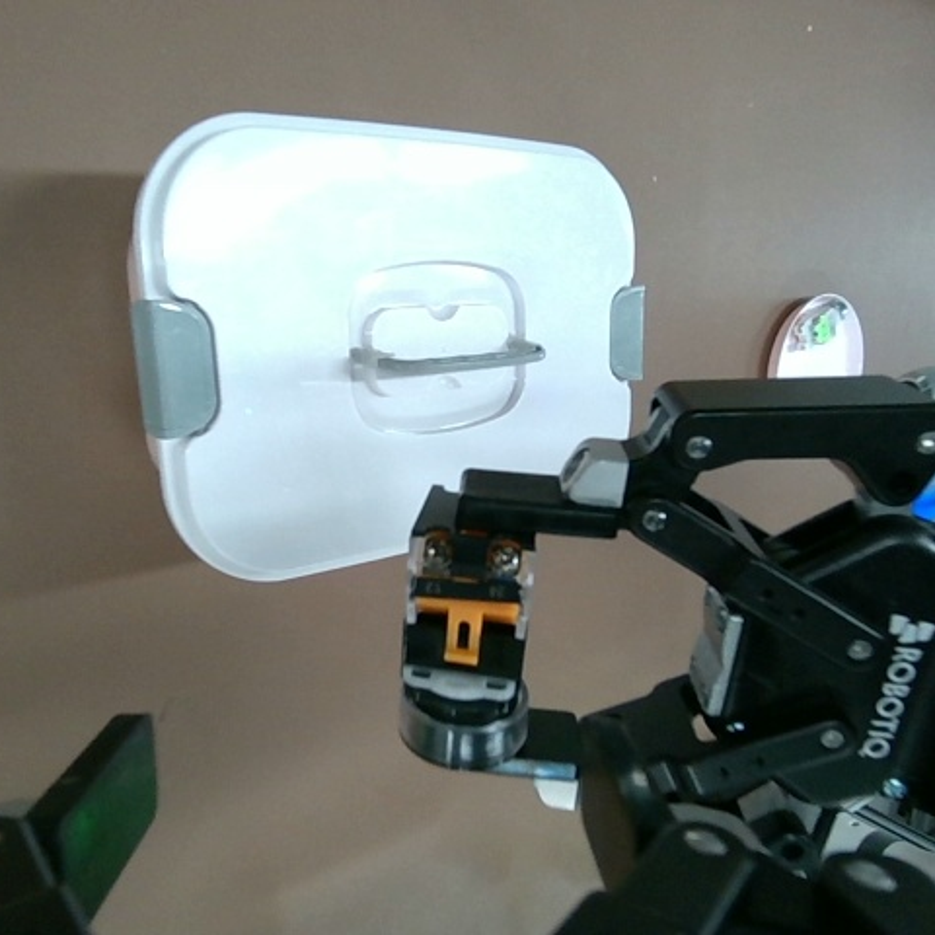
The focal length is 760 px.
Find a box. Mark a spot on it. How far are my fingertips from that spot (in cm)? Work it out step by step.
Where the fingertips would meet: at (367, 761), depth ~ 16.4 cm
Box: at (314, 234), depth ~ 38.4 cm
Ahead = object depth - fingertip depth = 38.4 - 16.4 = 22.0 cm
Right of the fingertips ~ -4.1 cm
Down from the fingertips ~ -18.5 cm
Distance = sqrt(ahead**2 + right**2 + down**2) = sqrt(22.0**2 + (-4.1)**2 + (-18.5)**2) = 29.0 cm
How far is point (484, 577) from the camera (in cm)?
20.7
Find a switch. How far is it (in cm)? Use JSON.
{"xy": [462, 618], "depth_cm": 20.5}
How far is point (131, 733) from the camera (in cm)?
14.1
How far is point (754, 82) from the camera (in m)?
0.773
